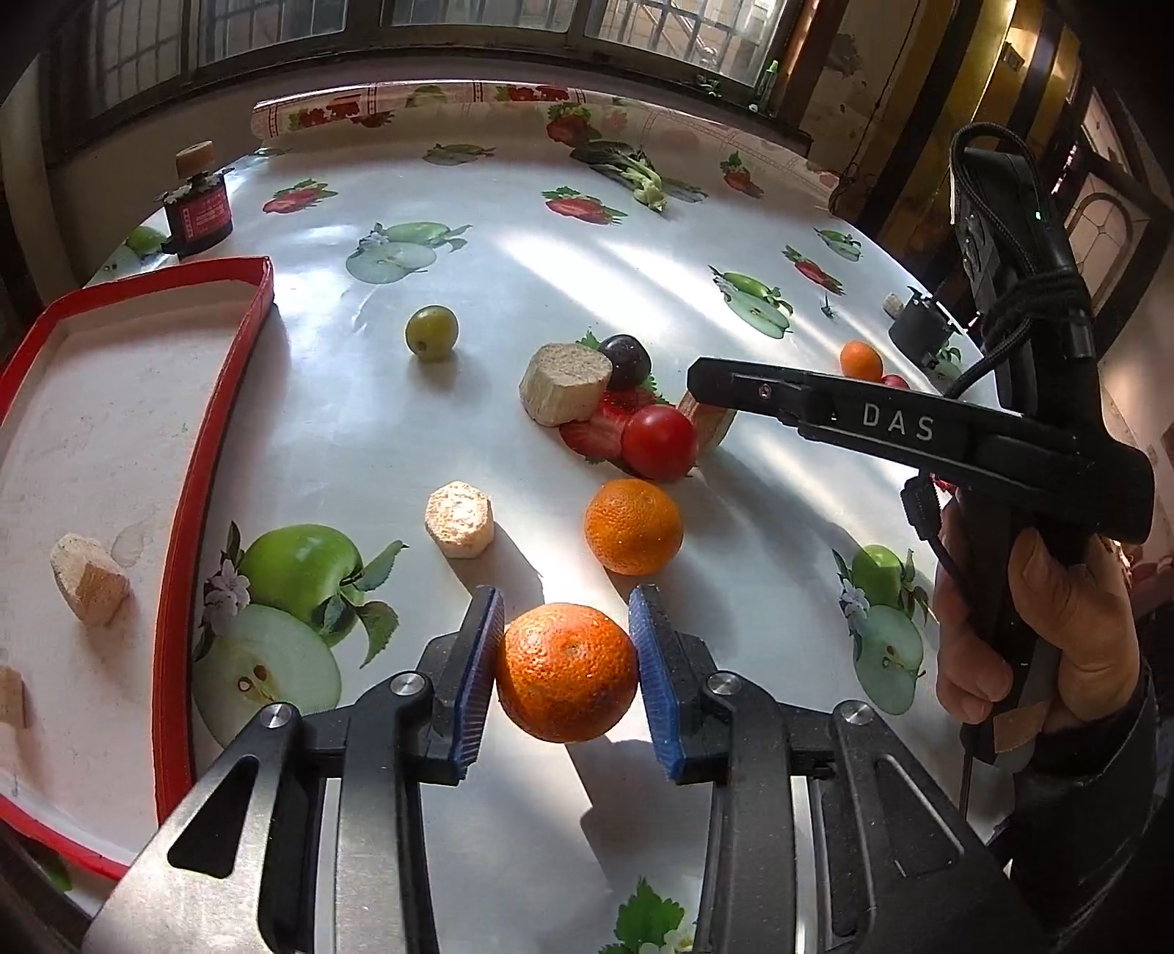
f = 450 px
Query: Considering the gripper fingers open to 0.019 m, is the smaller orange at (633, 528) too wide to fit between them?
Result: yes
Query: When the smaller orange at (633, 528) is moved to the red-rimmed tray at (193, 316), does it go right or left in the photo?
Result: left
Query: To get the smaller orange at (633, 528) to the red-rimmed tray at (193, 316), which way does it have to go in the frame: down or up?
Result: up
Query: Taking the rough beige cylindrical chunk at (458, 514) as the reference point, is the red-rimmed tray at (193, 316) to the right or to the left in the picture?
Result: left
Query: is the rough beige cylindrical chunk less than 0.053 m across
Result: yes
Query: Looking at the frame, which way is the red-rimmed tray at (193, 316) from the rough beige cylindrical chunk, up or down?
Result: up
